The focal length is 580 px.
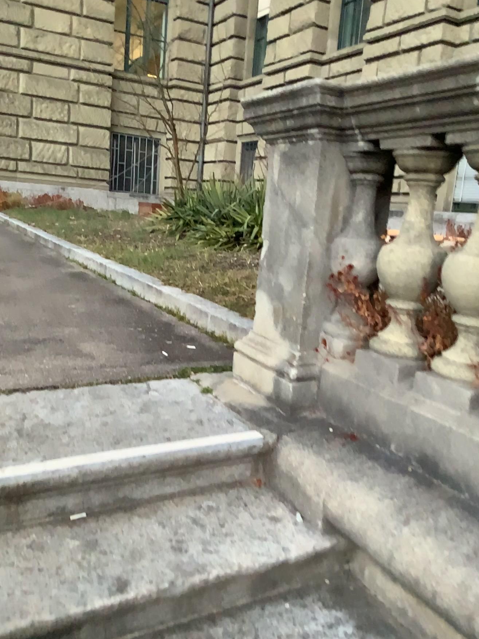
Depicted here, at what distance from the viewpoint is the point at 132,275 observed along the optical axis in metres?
4.31

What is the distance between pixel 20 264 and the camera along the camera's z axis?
4.76 m

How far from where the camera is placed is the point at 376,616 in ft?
4.84

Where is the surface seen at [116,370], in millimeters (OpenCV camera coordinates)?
(-486, 202, 2296)

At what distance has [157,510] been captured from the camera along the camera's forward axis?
159cm

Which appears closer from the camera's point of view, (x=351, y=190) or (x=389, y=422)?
(x=389, y=422)

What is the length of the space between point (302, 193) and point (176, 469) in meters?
0.99

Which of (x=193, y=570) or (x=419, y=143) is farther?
(x=419, y=143)

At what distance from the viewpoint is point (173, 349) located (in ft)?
8.73

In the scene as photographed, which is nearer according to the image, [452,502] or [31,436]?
[452,502]

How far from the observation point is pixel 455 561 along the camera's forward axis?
1216mm

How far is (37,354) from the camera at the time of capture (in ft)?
7.97

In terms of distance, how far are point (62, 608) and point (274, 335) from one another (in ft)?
3.72

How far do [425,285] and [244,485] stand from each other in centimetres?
81

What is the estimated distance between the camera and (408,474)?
157 centimetres

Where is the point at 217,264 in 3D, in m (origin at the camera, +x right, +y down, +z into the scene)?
(-0.17, -0.43, 4.44)

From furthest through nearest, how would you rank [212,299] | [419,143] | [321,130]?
[212,299], [321,130], [419,143]

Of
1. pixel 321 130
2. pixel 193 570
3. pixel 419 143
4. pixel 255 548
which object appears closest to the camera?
pixel 193 570

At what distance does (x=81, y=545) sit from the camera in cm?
141

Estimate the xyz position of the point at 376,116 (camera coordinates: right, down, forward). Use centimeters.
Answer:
(40, -59, 166)

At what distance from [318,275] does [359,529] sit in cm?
86

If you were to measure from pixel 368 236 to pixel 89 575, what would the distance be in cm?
130

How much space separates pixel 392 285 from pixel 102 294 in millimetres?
2589
